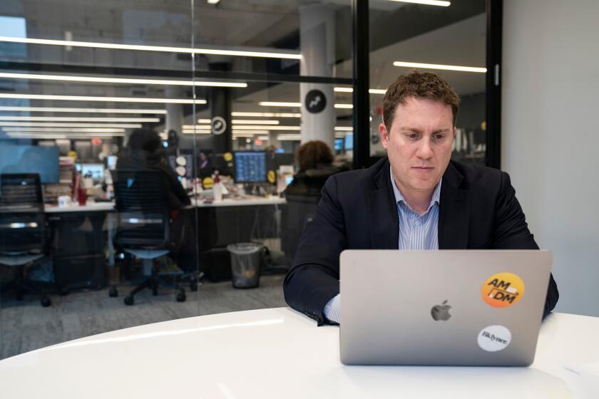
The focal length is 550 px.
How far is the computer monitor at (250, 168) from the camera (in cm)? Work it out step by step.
Opposite edges: (234, 167), (267, 167)
True span ≈ 27.2 cm
Span in the image = 267 − 234 = 33 px
Distance = focal length × true span / span in the image = 550 × 27.2 / 33 = 453.3 cm
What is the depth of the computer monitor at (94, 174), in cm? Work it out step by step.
Opposite edges: (81, 171), (103, 171)
True span ≈ 17.4 cm
Span in the image = 103 − 81 = 22 px
Distance = focal length × true span / span in the image = 550 × 17.4 / 22 = 435.0 cm
